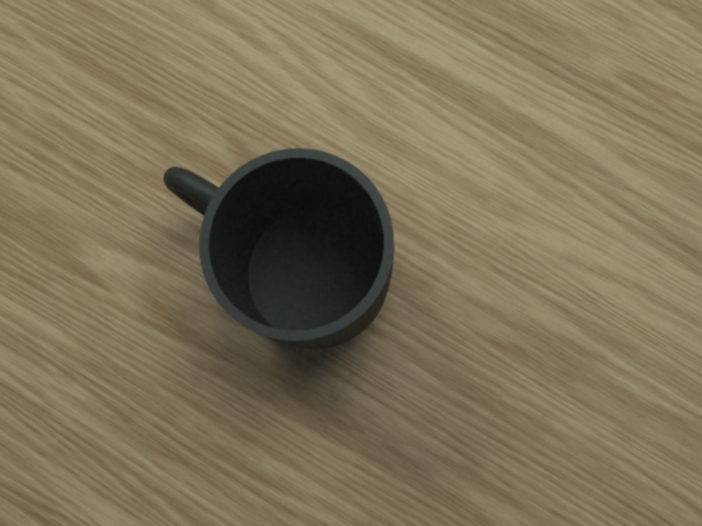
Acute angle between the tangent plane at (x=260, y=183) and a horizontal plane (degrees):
89
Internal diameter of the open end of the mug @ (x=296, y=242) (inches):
2.8
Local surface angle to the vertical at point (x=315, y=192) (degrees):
3
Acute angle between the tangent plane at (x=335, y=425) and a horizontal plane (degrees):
0
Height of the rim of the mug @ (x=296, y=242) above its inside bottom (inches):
3.3
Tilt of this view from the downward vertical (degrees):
10
